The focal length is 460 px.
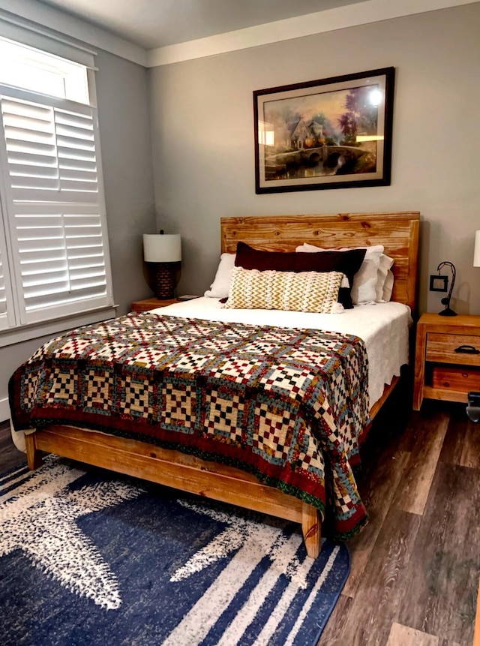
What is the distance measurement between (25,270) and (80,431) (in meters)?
1.39

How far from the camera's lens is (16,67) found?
3.01 meters

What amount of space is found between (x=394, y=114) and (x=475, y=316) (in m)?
1.53

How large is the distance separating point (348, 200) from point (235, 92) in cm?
132

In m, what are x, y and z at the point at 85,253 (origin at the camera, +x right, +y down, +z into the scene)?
(-1.19, -0.54, 3.54)

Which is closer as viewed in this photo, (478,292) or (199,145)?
(478,292)

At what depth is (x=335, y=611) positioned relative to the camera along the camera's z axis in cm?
149

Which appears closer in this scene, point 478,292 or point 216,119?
point 478,292

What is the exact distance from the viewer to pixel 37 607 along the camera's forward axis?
1535 millimetres

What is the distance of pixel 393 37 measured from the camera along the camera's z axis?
3.16 metres

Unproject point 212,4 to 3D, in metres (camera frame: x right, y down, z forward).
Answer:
(-0.19, -2.18, 3.14)

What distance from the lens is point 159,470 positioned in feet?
6.62

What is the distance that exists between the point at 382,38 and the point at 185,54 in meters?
1.64

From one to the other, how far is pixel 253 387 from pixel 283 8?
2.91m

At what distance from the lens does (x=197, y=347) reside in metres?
2.10

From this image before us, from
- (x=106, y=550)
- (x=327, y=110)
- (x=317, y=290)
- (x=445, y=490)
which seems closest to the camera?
(x=106, y=550)

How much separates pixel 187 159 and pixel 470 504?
344cm

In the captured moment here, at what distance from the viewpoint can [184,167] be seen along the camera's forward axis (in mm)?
4145

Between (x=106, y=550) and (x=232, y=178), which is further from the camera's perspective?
(x=232, y=178)

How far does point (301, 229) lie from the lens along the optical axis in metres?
3.60

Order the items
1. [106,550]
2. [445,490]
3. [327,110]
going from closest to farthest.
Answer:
[106,550] → [445,490] → [327,110]

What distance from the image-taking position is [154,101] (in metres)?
4.14

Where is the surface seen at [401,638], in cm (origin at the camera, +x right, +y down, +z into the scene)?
(49, 95, 138)
